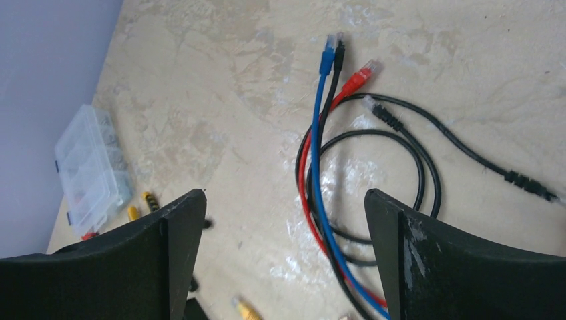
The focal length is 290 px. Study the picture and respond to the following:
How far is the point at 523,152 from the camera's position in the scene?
0.736 ft

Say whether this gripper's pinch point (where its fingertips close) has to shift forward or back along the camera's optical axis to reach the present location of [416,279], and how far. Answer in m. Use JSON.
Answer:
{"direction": "back", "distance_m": 0.056}

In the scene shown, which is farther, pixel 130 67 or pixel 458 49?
pixel 130 67

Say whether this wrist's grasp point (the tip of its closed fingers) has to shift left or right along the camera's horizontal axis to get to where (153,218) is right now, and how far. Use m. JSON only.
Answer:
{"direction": "left", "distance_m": 0.045}

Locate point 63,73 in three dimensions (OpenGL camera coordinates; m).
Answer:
(-0.455, 0.184, -0.578)

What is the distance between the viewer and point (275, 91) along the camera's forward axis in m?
0.353

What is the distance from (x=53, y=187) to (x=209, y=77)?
0.506 m

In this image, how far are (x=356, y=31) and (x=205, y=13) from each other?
0.254 meters

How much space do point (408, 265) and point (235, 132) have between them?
313 mm

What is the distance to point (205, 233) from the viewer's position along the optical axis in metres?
0.394

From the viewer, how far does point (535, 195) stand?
0.715ft

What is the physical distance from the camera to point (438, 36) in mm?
264

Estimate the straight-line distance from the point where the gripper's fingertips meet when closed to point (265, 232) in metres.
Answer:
0.204

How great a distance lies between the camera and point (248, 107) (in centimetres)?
37.4

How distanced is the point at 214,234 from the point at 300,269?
13.3 cm

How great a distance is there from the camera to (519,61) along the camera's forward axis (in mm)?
231

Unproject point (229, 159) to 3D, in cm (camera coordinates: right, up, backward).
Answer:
(-7.8, 0.7, -38.3)

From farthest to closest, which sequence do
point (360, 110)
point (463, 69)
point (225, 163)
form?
point (225, 163), point (360, 110), point (463, 69)

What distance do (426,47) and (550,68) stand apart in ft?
0.310

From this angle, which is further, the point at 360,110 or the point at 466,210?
the point at 360,110

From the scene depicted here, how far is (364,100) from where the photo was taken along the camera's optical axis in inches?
11.14

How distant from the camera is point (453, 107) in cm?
25.3

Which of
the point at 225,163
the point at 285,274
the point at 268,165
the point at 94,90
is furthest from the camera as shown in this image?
the point at 94,90

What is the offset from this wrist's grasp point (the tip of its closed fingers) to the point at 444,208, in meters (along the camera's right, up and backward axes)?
(0.137, -0.012, -0.100)

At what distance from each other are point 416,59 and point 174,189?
14.26 inches

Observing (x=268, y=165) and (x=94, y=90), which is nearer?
(x=268, y=165)

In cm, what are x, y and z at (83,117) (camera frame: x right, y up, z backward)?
(-37.0, 8.5, -51.6)
